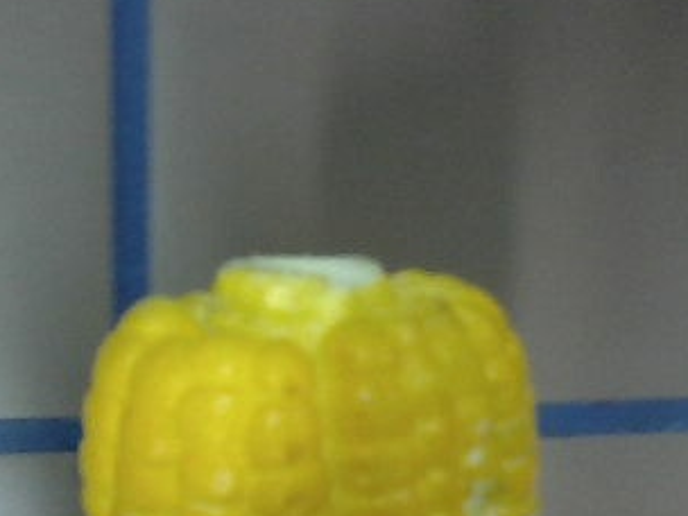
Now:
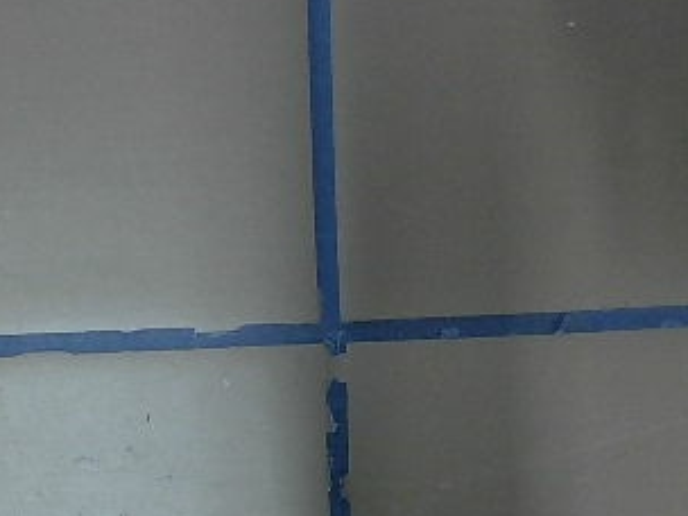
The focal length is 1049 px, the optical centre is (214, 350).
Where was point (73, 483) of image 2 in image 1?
out of view
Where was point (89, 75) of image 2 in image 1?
out of view
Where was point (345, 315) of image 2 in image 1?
hidden
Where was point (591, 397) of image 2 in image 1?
out of view
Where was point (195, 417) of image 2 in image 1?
out of view
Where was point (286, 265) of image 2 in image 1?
[57, 323]
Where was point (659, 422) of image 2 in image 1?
out of view
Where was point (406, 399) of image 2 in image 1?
out of view
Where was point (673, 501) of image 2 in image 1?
out of view
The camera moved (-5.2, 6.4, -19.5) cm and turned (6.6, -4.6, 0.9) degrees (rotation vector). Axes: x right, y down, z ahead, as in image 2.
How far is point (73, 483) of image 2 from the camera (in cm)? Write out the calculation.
In image 1: out of view, so can't triangulate
Estimated depth ≈ 49.0 cm
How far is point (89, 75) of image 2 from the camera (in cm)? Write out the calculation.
In image 1: out of view, so can't triangulate
Estimated depth ≈ 46.8 cm
